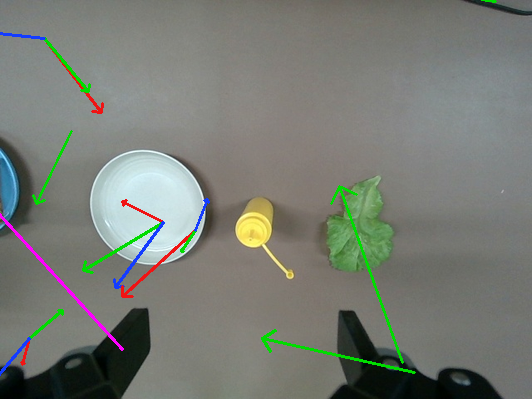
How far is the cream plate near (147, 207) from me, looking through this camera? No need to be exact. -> 56cm.
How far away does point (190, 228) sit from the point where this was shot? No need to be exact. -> 56cm.
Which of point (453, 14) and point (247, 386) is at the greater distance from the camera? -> Point (247, 386).
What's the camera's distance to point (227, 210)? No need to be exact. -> 56cm.
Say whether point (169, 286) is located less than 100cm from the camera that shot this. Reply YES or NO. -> YES.
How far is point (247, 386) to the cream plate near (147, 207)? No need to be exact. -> 40cm.
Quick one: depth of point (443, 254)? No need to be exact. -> 56cm.
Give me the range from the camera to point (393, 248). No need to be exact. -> 56cm.
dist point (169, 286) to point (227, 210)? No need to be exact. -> 18cm.
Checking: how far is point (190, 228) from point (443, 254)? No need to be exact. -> 44cm.
